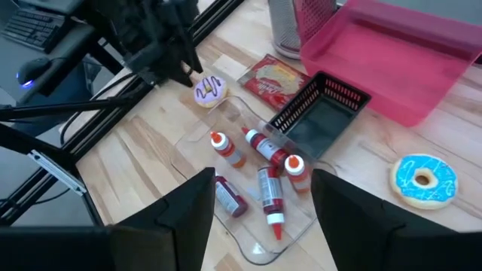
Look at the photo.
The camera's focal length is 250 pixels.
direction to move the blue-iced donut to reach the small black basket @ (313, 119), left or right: left
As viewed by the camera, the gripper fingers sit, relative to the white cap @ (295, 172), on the left.
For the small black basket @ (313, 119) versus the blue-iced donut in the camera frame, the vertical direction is up.
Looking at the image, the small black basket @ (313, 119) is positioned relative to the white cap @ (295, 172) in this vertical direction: up.
